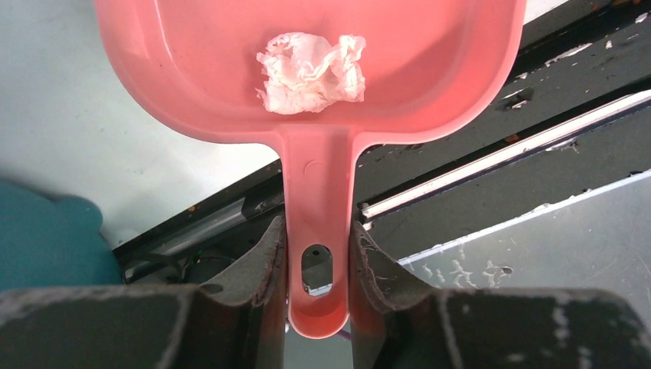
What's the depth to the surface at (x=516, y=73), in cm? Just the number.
20.4
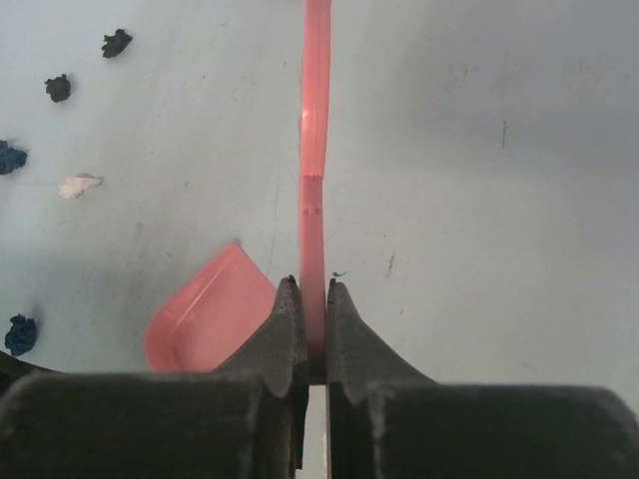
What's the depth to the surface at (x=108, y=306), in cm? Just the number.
45.4
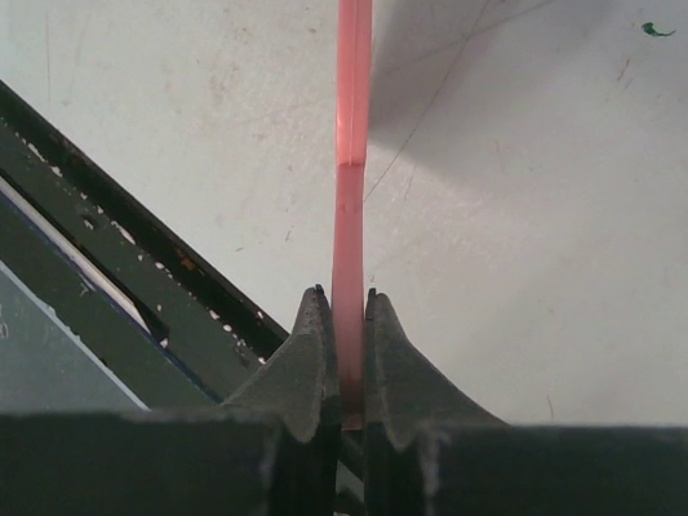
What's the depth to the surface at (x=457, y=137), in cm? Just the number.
27.2
